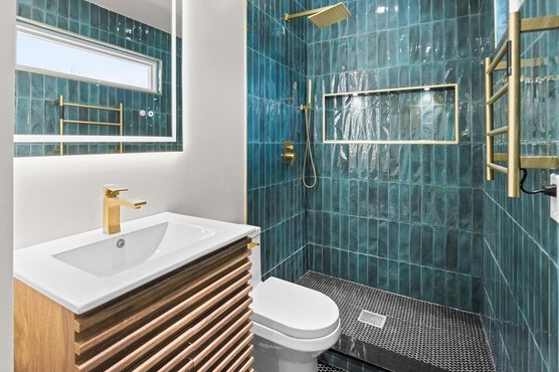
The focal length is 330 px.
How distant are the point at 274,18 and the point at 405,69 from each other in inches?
42.1

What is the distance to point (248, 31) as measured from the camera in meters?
2.14

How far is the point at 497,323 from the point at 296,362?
1.11 metres

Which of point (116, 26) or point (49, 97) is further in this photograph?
point (116, 26)

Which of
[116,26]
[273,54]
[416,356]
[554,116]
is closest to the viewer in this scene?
[554,116]

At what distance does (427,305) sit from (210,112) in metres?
2.16

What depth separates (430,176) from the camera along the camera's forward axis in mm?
2602

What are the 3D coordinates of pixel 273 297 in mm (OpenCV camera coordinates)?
(-32, 602, 1799)

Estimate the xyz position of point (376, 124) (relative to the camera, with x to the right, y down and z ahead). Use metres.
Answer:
(0.79, -0.51, 2.78)

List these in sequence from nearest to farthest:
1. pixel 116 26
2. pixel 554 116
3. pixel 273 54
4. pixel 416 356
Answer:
pixel 554 116 → pixel 116 26 → pixel 416 356 → pixel 273 54

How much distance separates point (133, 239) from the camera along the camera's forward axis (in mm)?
1262

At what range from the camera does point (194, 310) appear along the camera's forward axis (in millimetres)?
993

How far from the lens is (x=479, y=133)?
2.42 meters

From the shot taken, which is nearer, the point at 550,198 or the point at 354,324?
the point at 550,198

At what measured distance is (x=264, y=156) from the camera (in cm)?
235

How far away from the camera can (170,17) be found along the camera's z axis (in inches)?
61.9

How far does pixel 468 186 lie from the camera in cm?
249

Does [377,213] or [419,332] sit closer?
[419,332]

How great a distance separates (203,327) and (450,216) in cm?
217

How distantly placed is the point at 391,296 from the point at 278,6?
7.98 ft

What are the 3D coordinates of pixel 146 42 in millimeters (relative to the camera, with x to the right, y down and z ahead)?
(-601, -644, 1483)

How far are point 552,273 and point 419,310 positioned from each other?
1705mm

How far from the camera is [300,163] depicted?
2902 mm
